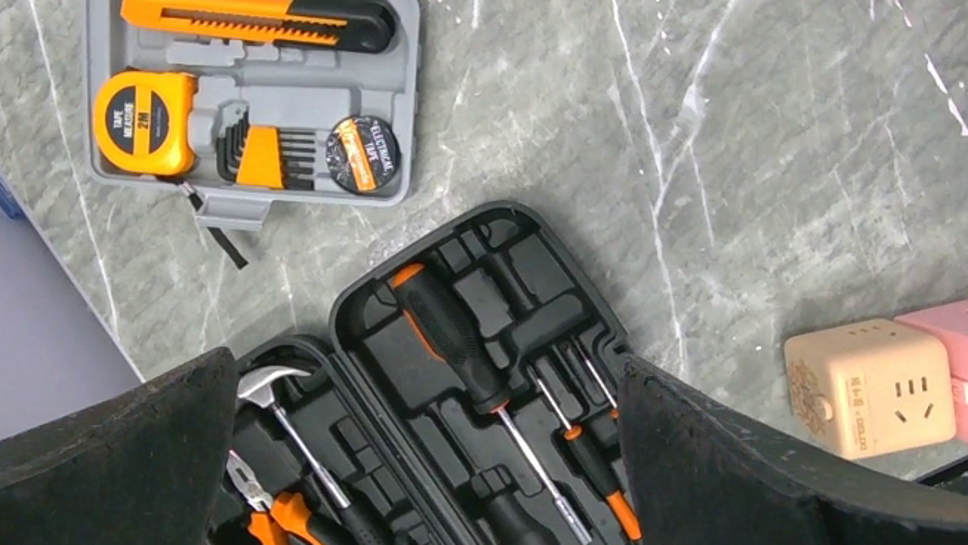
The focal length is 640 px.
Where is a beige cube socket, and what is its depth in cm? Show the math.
Position in the image: (871, 373)
Edge pixels: (859, 323), (882, 453)
Apparent size = sqrt((882 - 859)^2 + (453 - 323)^2) = 132 px
Actual size: about 6.9 cm
Depth = focal length * actual size / apparent size = 640 * 6.9 / 132 = 33.5 cm
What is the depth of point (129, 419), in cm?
9.9
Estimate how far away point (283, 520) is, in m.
0.411
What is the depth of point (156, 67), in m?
0.387
